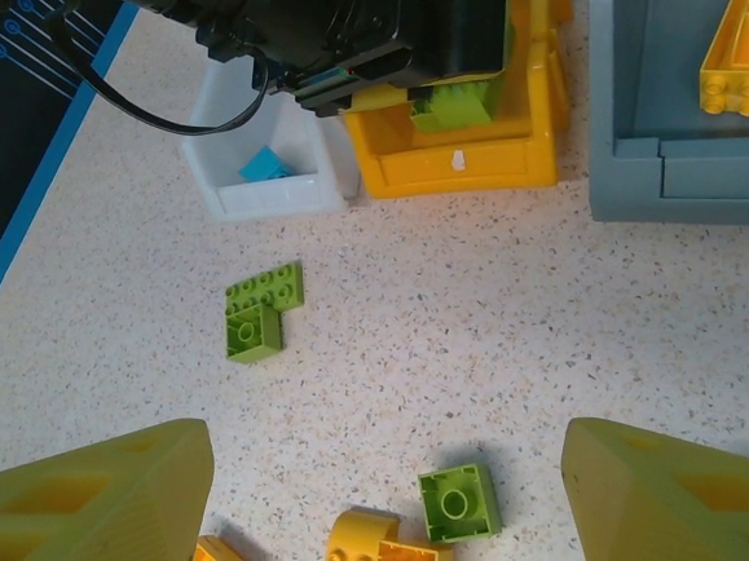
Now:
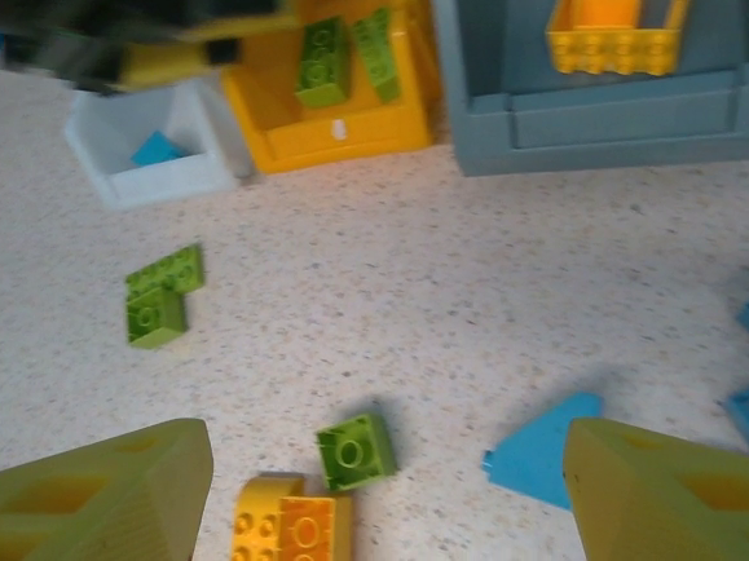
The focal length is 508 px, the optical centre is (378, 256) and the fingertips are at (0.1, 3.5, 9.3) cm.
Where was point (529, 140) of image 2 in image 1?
[680, 190]
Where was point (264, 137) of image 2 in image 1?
[379, 162]
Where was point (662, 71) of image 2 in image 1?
out of view
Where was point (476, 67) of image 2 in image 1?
[619, 106]
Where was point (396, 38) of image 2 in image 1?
[533, 71]
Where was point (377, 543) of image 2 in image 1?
out of view
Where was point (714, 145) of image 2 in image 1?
out of view
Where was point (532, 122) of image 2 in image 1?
[684, 171]
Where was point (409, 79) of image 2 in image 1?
[542, 114]
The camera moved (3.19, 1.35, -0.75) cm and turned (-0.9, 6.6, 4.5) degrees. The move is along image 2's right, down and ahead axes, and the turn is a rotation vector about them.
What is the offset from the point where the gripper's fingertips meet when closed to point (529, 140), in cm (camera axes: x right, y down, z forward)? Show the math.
Same point in image 1: (680, 190)
Lens distortion: small
Without the rotation = (680, 190) rotated by (0.9, -6.6, -4.5) degrees = (600, 166)
Parallax in x = 600 - 529 = 71 px
Pixels from centre = 600 - 378 = 222 px
Depth = (focal length * move right - pixels from centre * move ahead) / parallax = (508 * 3.19 - 222 * (-0.75)) / 71 = (1620.52 - (-166.5)) / 71 = 1787.02 / 71 = 25.2 cm
Right of the camera = (x - centre x) * depth / focal length = (529 - 378) * 25.2 / 508 = 7.5 cm
Down from the camera = (y - centre y) * depth / focal length = (140 - 256) * 25.2 / 508 = -5.8 cm
Offset = (right, down, depth) - fingertips = (7.5, -5.8, 25.2) - (0.1, 3.5, 9.3) = (7.4, -9.3, 15.9) cm
Between the fingers? no
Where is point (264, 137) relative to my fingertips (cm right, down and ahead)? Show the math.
Same point in image 1: (379, 162)
Lens distortion: small
Without the rotation = (379, 162) rotated by (0.9, -6.6, -4.5) degrees = (312, 156)
Parallax in x = 312 - 264 = 48 px
Pixels from centre = 312 - 378 = -66 px
Depth = (focal length * move right - pixels from centre * move ahead) / parallax = (508 * 3.19 - (-66) * (-0.75)) / 48 = (1620.52 - 49.5) / 48 = 1571.02 / 48 = 32.7 cm
Right of the camera = (x - centre x) * depth / focal length = (264 - 378) * 32.7 / 508 = -7.3 cm
Down from the camera = (y - centre y) * depth / focal length = (137 - 256) * 32.7 / 508 = -7.7 cm
Offset = (right, down, depth) - fingertips = (-7.3, -7.7, 32.7) - (0.1, 3.5, 9.3) = (-7.4, -11.2, 23.4) cm
Between the fingers? no
